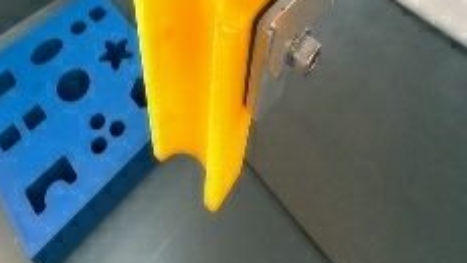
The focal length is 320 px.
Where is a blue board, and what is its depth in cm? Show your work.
Position in the image: (57, 122)
Edges: (13, 44), (120, 199)
Size in the image = sqrt((120 - 13)^2 + (199 - 44)^2) = 188 px
Physical size ≈ 23.0 cm
Distance = focal length * physical size / size in the image = 320 * 23.0 / 188 = 39.1 cm
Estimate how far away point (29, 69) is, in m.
0.422
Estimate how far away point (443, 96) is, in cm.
30.1
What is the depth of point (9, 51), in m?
0.436
